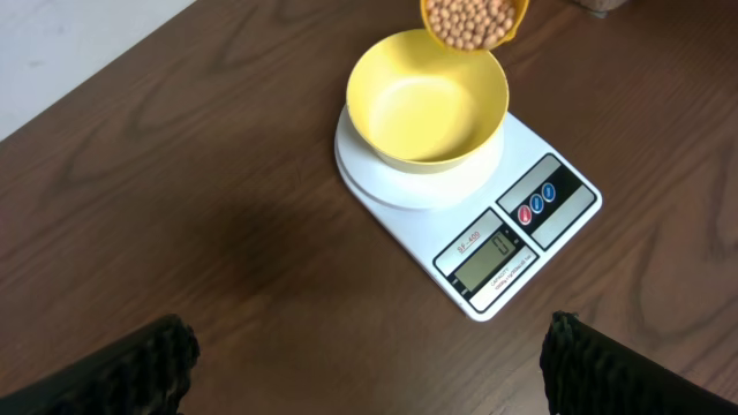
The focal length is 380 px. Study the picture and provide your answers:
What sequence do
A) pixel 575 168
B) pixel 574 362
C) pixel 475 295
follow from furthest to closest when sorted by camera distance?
pixel 575 168 > pixel 475 295 > pixel 574 362

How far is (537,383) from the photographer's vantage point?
0.913ft

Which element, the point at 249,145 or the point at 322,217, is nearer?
the point at 322,217

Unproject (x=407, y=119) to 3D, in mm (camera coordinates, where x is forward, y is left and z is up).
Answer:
(319, -30, 75)

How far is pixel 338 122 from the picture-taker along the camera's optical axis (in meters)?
0.339

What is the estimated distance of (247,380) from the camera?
0.297 meters

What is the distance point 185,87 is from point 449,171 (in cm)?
30.3

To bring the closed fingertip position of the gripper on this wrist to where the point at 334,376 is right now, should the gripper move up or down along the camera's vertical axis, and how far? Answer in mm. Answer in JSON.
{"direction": "down", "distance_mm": 98}

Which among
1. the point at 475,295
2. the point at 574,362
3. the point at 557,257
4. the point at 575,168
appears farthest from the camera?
the point at 575,168

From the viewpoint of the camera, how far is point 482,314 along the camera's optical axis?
0.934ft

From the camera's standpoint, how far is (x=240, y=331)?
310 mm

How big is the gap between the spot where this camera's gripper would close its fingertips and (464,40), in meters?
0.219

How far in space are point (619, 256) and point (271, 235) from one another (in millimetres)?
296

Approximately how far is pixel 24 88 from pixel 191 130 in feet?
0.591

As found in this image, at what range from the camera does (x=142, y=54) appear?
0.426m

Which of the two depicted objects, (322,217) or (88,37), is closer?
(322,217)

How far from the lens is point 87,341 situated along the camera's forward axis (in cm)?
31.9

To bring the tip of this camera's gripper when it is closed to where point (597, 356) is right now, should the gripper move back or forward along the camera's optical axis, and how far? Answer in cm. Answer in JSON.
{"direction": "back", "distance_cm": 1.7}

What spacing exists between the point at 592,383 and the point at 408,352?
227 mm

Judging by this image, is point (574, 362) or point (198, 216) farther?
point (198, 216)

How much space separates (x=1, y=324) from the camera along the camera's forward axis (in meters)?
0.331

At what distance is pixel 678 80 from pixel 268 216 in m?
0.412

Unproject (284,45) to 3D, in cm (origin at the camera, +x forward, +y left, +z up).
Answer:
(41.3, 9.7, 18.0)

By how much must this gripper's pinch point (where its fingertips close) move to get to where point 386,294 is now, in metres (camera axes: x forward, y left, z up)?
(0.215, -0.013, -0.038)

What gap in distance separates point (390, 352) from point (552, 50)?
335 mm

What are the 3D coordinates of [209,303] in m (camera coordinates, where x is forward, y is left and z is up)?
(0.321, 0.140, -0.083)

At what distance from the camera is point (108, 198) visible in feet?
1.201
